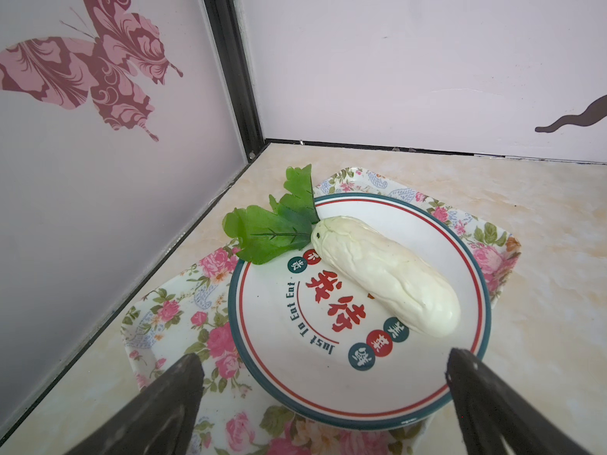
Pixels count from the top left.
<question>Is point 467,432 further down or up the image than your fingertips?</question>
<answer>down</answer>
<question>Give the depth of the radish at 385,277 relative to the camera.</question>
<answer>7.0in</answer>
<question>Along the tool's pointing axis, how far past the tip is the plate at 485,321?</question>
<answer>2.6in</answer>
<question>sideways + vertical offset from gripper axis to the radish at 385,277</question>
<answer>1.7in to the right / 0.9in down</answer>
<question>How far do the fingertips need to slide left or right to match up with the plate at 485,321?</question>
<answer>4.4in to the right</answer>
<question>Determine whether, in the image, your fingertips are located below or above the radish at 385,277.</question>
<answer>below</answer>
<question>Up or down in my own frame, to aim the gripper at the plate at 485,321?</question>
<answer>down</answer>
